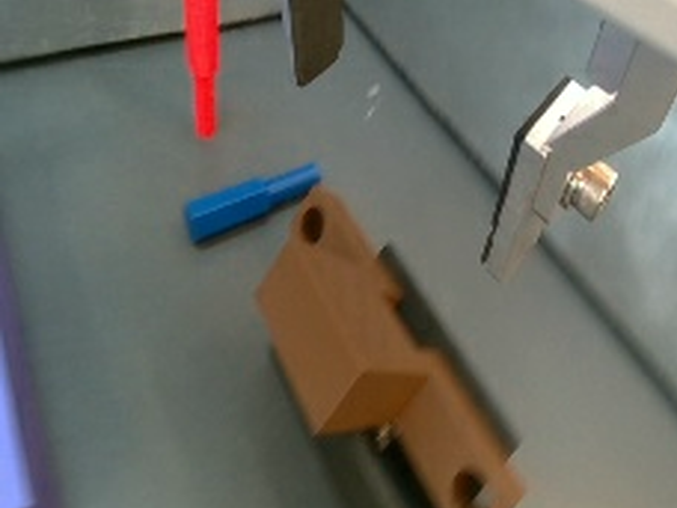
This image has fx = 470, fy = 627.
- The blue peg at <250, 206> and the dark fixture: which is further from the camera?
- I think the blue peg.
- longest dimension the blue peg at <250, 206>
I need it in centimeters. Round it.
- Probably 10 cm.
- How far apart, point to point, are the red peg at <203, 49> and the blue peg at <250, 206>? I need it in centimeters. Round it.
- That's roughly 9 cm.
